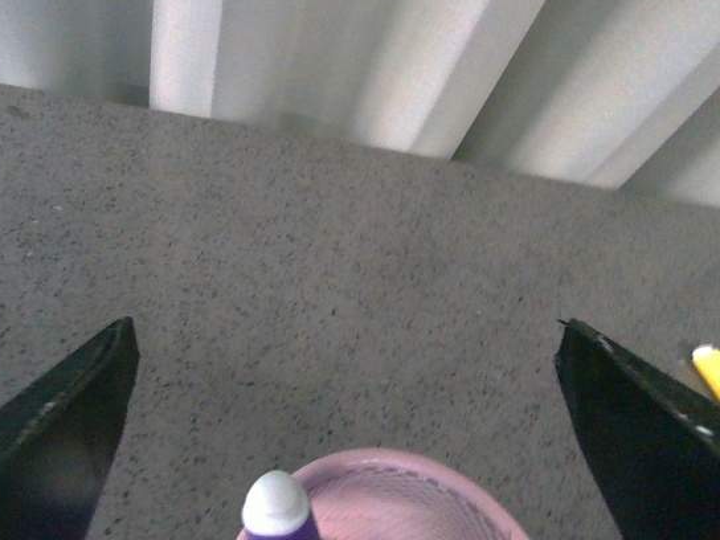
Sideways distance, fingertips to the purple pen @ (277,507)? left 0.013 metres
For the gripper to line up with the purple pen @ (277,507), what vertical move in the gripper frame is needed? down 0.033 metres
